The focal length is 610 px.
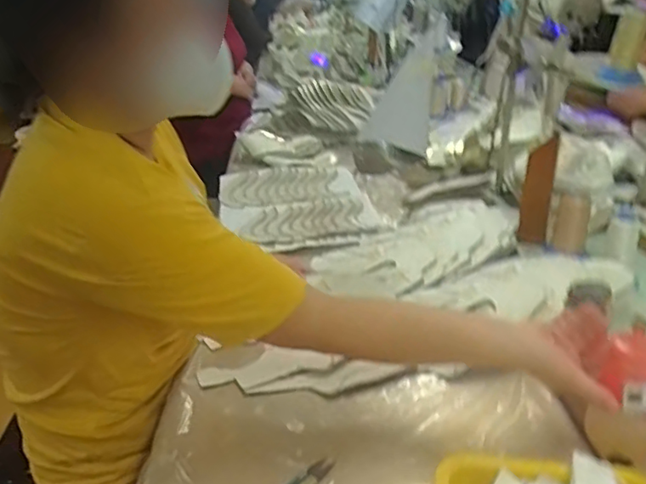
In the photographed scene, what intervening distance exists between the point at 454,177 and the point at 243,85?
83.7 cm

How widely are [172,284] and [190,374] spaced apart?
179mm

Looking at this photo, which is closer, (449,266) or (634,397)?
(634,397)

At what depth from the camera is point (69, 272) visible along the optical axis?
602mm

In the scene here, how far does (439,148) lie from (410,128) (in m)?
0.571

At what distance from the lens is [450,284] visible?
0.891m

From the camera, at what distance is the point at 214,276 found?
24.23 inches

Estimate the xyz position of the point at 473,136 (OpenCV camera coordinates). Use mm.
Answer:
(298, -210, 1203)

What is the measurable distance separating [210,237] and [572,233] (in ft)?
1.964

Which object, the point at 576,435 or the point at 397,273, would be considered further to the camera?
the point at 397,273

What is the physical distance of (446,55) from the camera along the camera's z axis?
167.9 cm

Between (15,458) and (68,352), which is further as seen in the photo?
(15,458)

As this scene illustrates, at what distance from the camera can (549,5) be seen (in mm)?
1506

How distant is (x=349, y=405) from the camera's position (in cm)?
69.3

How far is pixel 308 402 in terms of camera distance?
0.702 m

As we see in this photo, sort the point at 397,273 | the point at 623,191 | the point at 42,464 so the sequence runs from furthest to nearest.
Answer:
the point at 623,191
the point at 397,273
the point at 42,464

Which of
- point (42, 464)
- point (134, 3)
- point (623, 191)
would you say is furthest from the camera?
point (623, 191)

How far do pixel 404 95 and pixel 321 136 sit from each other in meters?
0.719

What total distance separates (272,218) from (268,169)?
0.204 metres

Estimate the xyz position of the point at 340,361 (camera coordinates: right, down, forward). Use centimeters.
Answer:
(2.2, 14.8, 75.1)

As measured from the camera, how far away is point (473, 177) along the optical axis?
1115 millimetres

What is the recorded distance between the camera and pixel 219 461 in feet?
1.994

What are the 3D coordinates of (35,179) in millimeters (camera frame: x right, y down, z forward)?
(-280, -61, 590)
